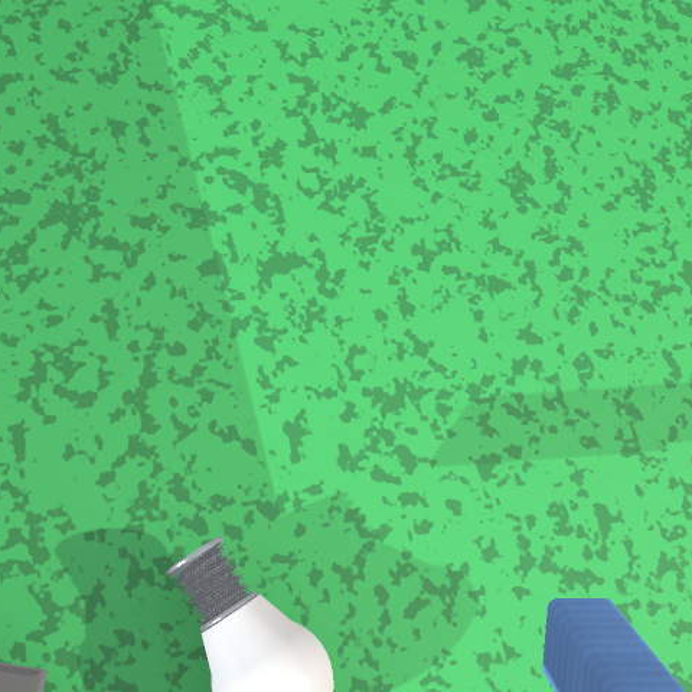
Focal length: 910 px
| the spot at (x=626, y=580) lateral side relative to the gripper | right |
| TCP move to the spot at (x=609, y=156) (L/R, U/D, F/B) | right 4.0 inches / up 2.6 inches / forward 5.3 inches |
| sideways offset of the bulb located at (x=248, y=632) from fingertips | right 0.1 inches |
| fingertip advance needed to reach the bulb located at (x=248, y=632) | 1.6 inches |
